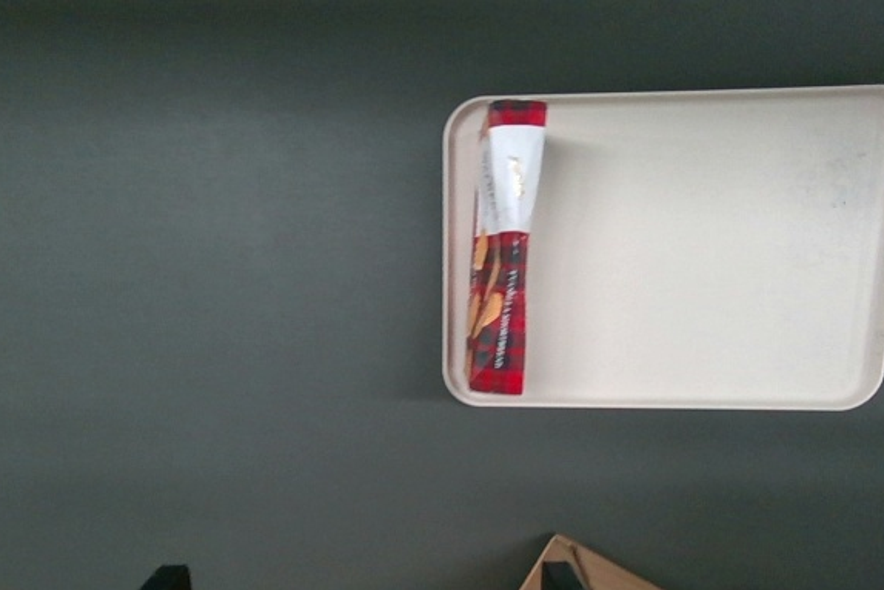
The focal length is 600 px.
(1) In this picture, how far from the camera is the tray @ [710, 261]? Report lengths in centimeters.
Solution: 50.8 centimeters
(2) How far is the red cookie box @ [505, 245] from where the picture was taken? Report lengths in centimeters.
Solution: 43.6 centimeters
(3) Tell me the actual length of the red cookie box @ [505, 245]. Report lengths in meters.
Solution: 0.211 meters
